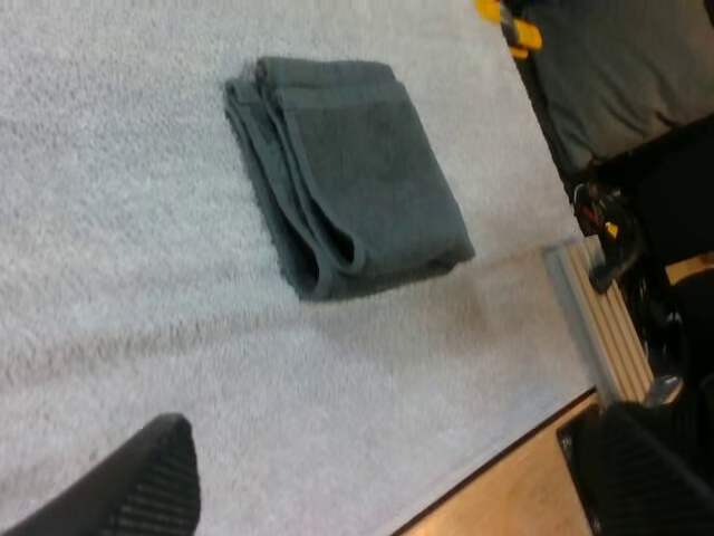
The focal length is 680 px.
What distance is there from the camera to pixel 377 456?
0.39 m

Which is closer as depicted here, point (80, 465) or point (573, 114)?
point (80, 465)

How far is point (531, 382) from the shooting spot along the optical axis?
519 millimetres

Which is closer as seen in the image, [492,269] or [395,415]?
[395,415]

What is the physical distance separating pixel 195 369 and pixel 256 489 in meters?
0.06

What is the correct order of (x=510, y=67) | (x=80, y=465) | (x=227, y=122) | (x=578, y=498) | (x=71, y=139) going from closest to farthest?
(x=80, y=465)
(x=71, y=139)
(x=227, y=122)
(x=578, y=498)
(x=510, y=67)

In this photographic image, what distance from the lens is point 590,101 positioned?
1.19 metres

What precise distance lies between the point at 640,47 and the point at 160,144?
1.03m

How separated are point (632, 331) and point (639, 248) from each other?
0.72 meters

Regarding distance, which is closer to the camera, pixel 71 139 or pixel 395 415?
pixel 71 139

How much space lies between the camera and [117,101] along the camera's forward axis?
1.104ft

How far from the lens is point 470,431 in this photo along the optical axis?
0.45 meters

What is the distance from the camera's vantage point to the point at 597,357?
58.3 centimetres

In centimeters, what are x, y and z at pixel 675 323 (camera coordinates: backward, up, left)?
(-130.8, -8.1, -58.0)

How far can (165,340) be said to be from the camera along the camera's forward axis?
31.5 cm

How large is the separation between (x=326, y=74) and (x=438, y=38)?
0.18 meters

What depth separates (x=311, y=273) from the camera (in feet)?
1.27

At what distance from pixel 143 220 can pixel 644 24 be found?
107.1 cm

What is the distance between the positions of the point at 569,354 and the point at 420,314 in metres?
0.18

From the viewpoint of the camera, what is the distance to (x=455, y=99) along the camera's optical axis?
56.5 centimetres

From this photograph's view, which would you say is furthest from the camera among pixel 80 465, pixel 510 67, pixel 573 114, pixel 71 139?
pixel 573 114

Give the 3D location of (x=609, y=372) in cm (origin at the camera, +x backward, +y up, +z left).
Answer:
(-57.7, -7.8, -20.1)

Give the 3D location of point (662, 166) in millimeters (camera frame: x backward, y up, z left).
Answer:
(-1270, 211, -538)
